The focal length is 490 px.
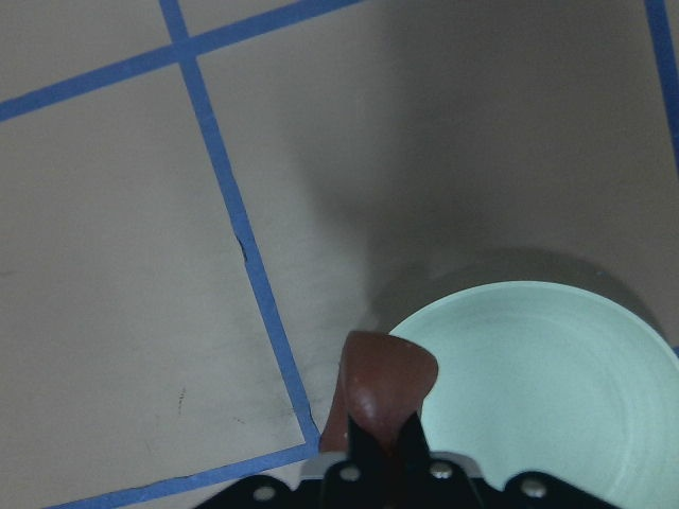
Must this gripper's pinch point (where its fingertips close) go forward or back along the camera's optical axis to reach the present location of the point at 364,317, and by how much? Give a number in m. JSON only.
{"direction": "forward", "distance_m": 0.122}

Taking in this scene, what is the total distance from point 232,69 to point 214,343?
15.5 cm

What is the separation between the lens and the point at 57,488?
0.309 meters

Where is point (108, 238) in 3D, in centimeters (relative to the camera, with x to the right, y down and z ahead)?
(-13.5, -0.9, 28.1)

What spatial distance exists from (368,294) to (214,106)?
0.134 metres

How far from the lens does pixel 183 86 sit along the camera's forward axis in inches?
10.45

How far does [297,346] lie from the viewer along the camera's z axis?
11.32 inches

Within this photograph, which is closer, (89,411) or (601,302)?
(601,302)

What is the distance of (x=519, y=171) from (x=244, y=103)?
15.3 centimetres

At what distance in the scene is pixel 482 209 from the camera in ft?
0.887

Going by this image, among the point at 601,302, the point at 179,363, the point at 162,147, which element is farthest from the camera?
the point at 179,363

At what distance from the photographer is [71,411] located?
11.79 inches

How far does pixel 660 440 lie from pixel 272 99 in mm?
287

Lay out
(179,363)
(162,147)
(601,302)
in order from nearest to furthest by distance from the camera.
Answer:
(601,302)
(162,147)
(179,363)

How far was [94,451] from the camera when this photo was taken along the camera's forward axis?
0.303 m

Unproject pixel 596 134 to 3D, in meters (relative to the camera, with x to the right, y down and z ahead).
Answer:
(0.135, -0.064, 0.261)

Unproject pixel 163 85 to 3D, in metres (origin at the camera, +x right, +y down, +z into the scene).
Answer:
(-0.098, -0.091, 0.266)

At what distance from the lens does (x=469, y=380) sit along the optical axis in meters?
0.283

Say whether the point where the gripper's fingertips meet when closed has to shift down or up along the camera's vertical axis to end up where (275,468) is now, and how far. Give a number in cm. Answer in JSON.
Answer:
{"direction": "down", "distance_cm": 7.3}

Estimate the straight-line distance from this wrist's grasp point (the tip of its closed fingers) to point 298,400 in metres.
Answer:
0.141

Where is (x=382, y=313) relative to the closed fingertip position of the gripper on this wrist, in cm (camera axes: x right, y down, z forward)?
(1.0, -2.4, 12.2)

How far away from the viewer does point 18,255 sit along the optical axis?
284 mm

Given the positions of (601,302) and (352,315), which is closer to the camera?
(601,302)

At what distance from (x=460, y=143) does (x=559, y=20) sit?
0.259 ft

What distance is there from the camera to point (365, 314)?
0.927 ft

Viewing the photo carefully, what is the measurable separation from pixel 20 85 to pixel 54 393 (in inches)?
7.11
